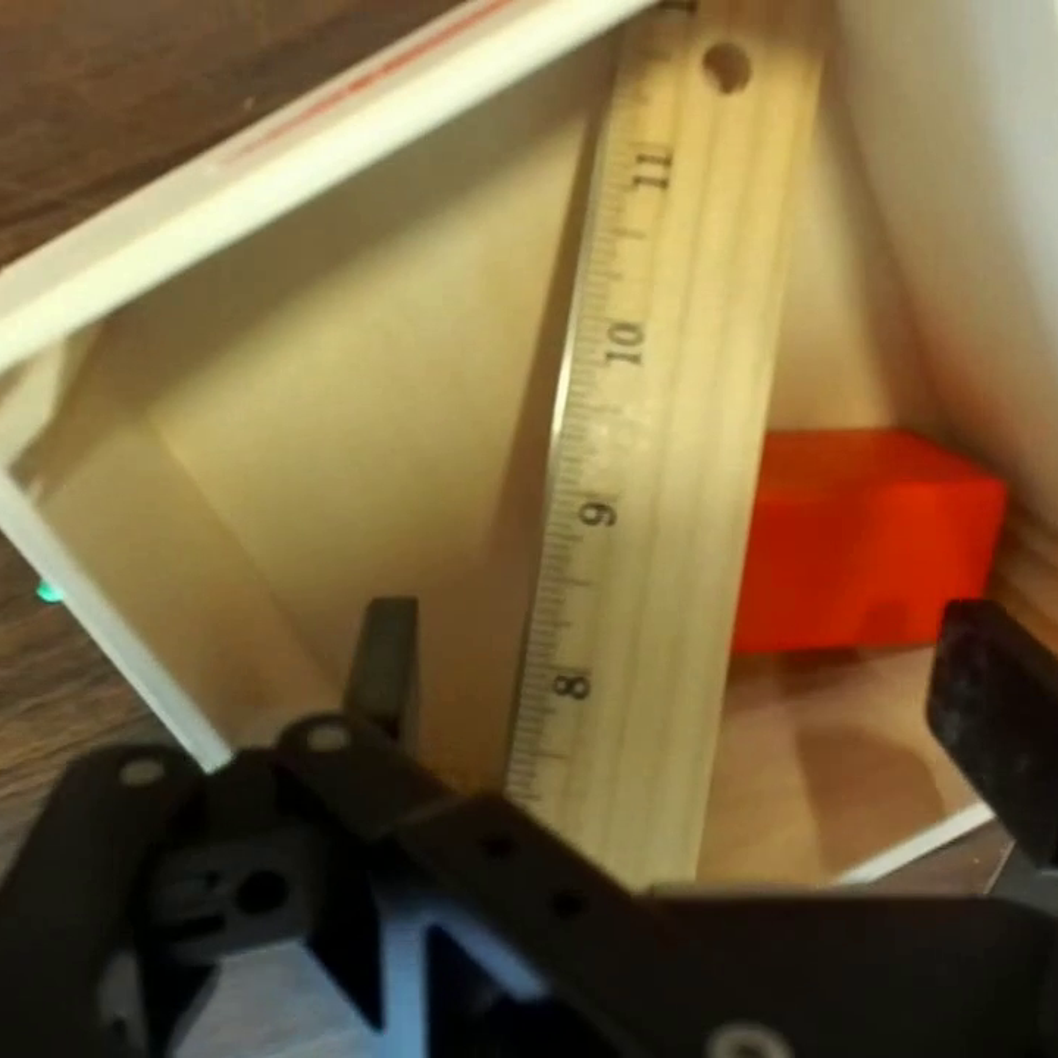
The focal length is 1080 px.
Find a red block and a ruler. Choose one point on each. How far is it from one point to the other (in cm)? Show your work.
Red block: at (863, 544), depth ~ 17.4 cm
Ruler: at (656, 484), depth ~ 15.6 cm
Gap across the image ~ 3.8 cm
Depth gap = 17.4 - 15.6 = 1.8 cm
Distance = sqrt(gap across the image**2 + depth gap**2) = sqrt(3.8**2 + 1.8**2) = 4.2 cm
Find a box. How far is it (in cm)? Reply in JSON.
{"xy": [972, 219], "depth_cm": 15.3}
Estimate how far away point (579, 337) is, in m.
0.15
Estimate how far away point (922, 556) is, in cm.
17.6
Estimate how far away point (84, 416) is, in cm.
15.0
